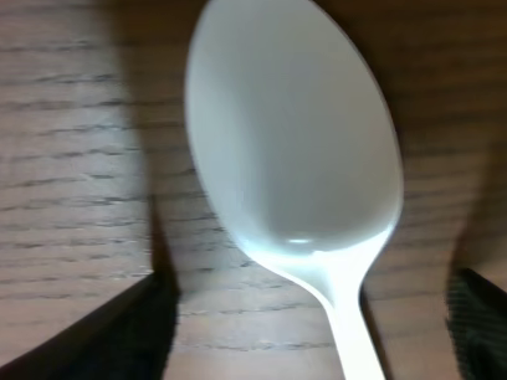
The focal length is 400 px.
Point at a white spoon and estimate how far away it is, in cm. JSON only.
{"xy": [290, 127], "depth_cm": 6.9}
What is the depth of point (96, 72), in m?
0.067
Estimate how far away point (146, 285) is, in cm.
8.2
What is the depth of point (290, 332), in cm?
10.7
